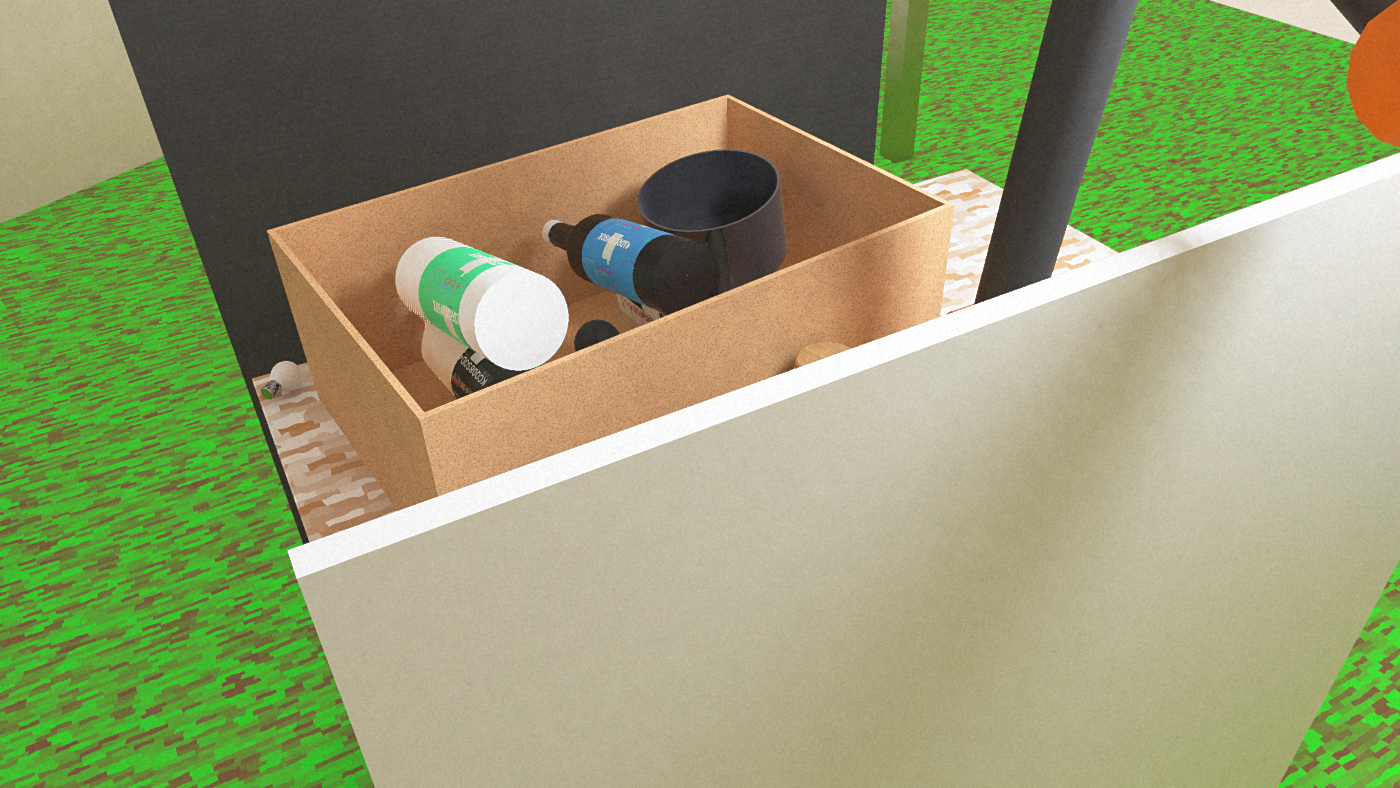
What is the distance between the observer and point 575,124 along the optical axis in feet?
5.152

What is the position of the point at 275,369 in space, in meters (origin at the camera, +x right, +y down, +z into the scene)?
(-0.495, -0.029, 1.218)

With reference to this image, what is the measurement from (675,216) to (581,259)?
0.810ft

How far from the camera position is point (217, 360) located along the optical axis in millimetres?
2906

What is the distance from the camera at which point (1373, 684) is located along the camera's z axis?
6.390 ft

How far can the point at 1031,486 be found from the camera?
72.8cm

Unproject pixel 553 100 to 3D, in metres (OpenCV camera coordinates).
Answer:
(-0.215, -0.431, 1.533)

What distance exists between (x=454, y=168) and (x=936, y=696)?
3.420 ft

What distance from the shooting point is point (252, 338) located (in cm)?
149.8

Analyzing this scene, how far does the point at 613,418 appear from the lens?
95.3 cm

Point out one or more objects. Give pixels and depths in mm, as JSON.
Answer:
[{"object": "pot", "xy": [721, 202], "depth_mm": 1329}]

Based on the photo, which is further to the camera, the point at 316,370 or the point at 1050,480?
the point at 316,370

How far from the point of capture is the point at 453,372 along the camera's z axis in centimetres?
108.0

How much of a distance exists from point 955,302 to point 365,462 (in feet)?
2.470

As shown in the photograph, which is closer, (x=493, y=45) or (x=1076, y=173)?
(x=1076, y=173)

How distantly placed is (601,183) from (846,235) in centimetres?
31.1

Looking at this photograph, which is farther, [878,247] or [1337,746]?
[1337,746]

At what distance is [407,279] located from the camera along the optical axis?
104.8 cm
